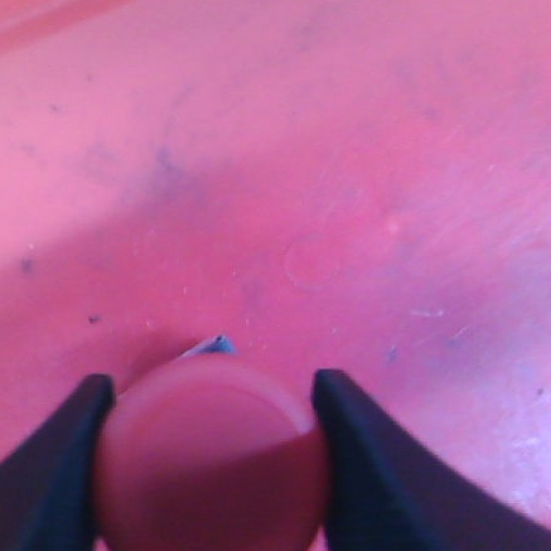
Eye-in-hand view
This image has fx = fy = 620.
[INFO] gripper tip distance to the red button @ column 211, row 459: 2.3 cm.
